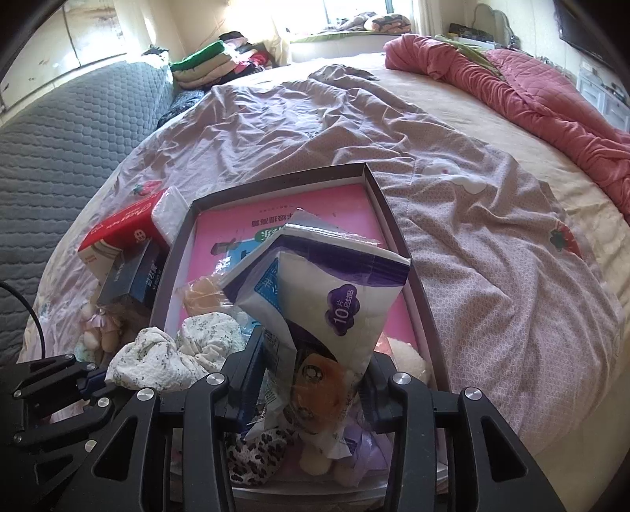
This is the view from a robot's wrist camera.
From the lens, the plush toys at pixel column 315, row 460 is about 10.8 centimetres away.
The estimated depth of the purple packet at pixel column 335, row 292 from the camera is 8.2 centimetres.
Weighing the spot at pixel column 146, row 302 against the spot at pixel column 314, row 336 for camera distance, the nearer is the spot at pixel column 314, row 336.
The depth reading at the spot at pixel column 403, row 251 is 18.7 centimetres.
